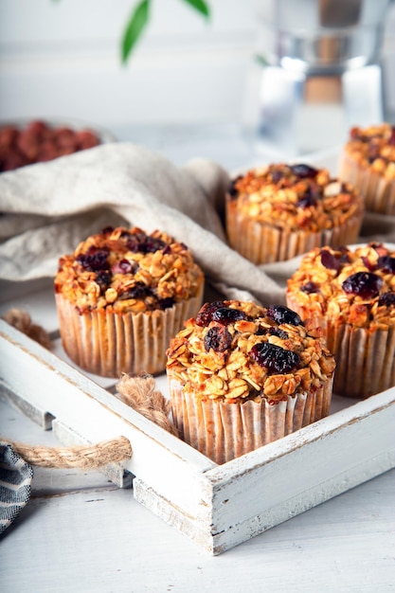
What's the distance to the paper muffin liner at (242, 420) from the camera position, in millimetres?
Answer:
589 millimetres
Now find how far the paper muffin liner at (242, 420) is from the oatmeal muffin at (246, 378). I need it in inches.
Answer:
0.7 inches
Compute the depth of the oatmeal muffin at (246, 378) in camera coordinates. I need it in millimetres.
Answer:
585 millimetres
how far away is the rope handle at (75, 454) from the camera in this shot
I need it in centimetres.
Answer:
60.2 centimetres
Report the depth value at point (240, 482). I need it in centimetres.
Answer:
56.8 centimetres
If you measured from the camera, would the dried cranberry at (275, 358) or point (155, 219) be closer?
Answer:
The dried cranberry at (275, 358)
